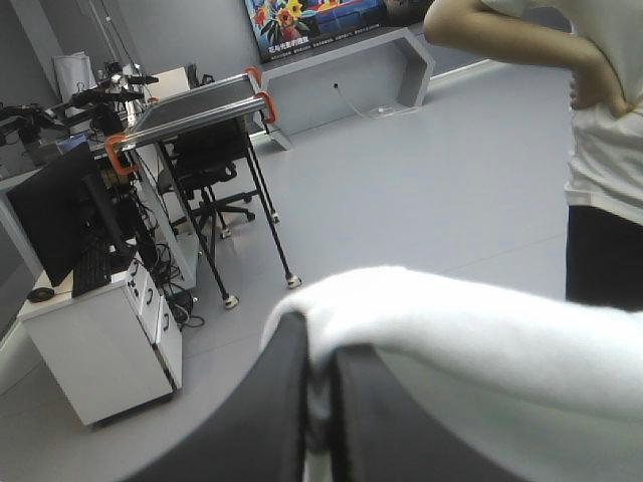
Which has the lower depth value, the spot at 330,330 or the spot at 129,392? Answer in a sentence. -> Between the spot at 330,330 and the spot at 129,392, the lens is nearest to the spot at 330,330.
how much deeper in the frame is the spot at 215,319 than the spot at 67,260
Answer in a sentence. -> The difference in camera distance, the spot at 215,319 minus the spot at 67,260, is 1.9ft.
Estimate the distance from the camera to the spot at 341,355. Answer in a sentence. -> The photo places the spot at 341,355 at a depth of 0.3ft.
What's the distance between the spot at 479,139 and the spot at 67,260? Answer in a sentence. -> As the crow flies, the spot at 479,139 to the spot at 67,260 is 9.7ft.
